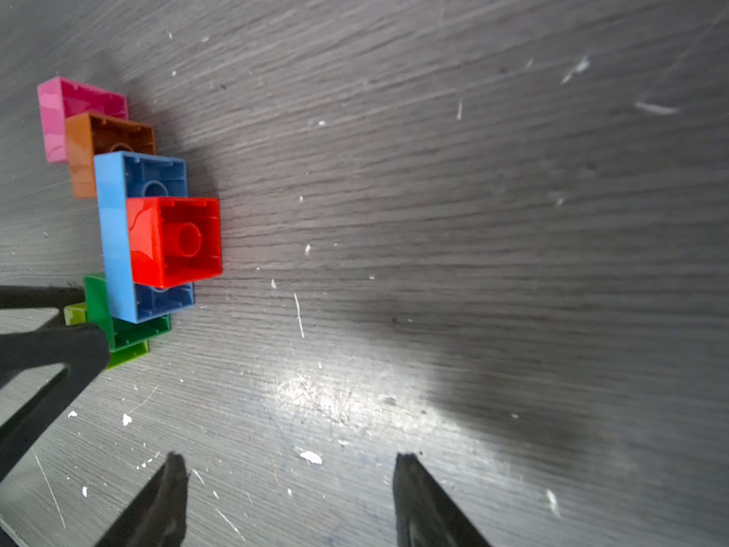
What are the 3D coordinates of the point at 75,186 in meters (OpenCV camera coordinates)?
(-0.127, -0.036, 0.130)

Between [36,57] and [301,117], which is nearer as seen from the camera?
[301,117]

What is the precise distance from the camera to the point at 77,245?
19.1 cm

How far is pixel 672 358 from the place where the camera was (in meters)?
0.095

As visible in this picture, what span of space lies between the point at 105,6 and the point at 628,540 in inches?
10.74

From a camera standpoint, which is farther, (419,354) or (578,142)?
(419,354)

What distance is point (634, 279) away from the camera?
0.095m

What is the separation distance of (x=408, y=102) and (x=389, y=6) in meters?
0.026

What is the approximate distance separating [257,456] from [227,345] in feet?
0.167

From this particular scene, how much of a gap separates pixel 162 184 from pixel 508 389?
0.145 metres

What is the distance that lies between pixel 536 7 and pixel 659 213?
53 mm

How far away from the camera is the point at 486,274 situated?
0.106 m

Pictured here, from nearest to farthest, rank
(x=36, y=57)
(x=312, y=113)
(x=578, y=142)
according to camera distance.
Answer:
(x=578, y=142), (x=312, y=113), (x=36, y=57)

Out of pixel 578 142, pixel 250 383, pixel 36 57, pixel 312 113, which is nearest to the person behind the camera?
pixel 578 142

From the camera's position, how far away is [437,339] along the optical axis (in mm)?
115

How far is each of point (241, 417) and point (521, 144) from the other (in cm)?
14.8

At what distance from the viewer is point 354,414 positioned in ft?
0.430

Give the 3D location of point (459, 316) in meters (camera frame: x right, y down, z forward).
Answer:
(0.027, 0.012, 0.111)

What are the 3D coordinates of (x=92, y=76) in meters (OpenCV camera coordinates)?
(-0.143, -0.098, 0.159)

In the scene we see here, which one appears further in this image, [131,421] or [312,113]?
[131,421]

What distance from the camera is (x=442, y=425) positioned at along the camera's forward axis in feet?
0.388

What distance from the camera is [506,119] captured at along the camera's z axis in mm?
99

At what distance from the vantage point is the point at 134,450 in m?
0.198
